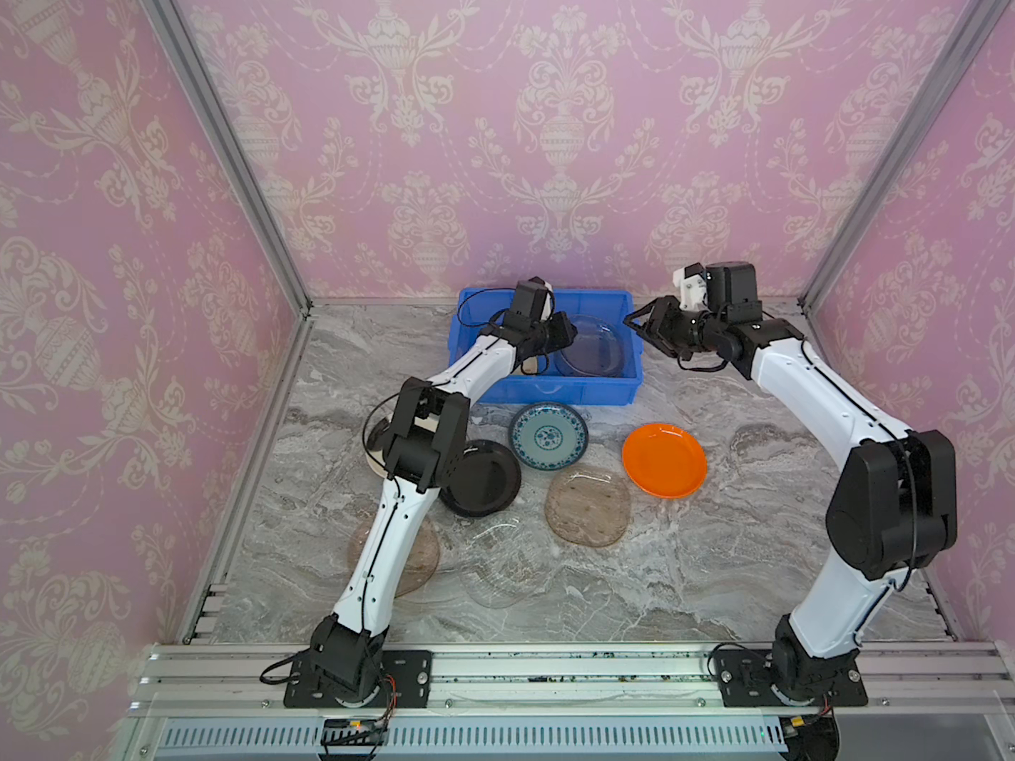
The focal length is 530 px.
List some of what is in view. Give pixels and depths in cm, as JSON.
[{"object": "black round plate", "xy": [472, 477], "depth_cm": 93.7}]
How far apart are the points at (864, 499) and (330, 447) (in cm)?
85.3
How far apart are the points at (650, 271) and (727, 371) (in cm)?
28.0
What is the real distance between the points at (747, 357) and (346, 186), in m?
0.81
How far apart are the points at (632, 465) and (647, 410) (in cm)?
13.6
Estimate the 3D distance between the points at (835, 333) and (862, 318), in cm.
9.5
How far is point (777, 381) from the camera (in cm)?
61.8
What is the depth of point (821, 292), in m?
1.22
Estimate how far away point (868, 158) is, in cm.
99.0
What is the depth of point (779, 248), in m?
1.16
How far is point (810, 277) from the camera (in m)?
1.23
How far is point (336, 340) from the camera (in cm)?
117.1
